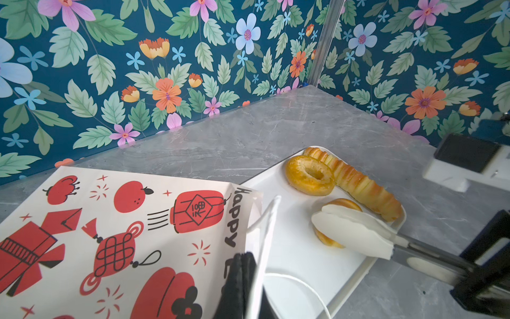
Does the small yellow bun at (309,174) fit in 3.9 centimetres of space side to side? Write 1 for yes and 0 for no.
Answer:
0
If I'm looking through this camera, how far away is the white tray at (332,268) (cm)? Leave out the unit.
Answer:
26.6
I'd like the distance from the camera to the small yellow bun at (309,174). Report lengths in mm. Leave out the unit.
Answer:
345
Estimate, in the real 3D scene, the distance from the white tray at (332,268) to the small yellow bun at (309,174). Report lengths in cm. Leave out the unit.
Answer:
15.0
